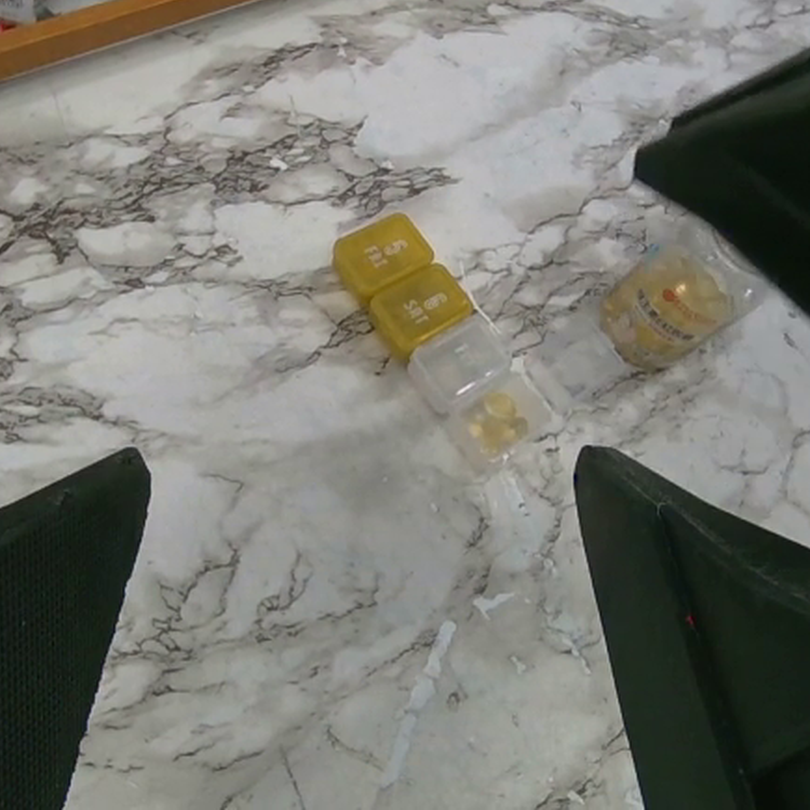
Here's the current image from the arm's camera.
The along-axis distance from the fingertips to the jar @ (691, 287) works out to 14.1 centimeters.
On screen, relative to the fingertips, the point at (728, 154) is higher.
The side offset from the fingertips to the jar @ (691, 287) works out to 13.2 centimeters right.
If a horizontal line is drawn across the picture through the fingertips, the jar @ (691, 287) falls above it.
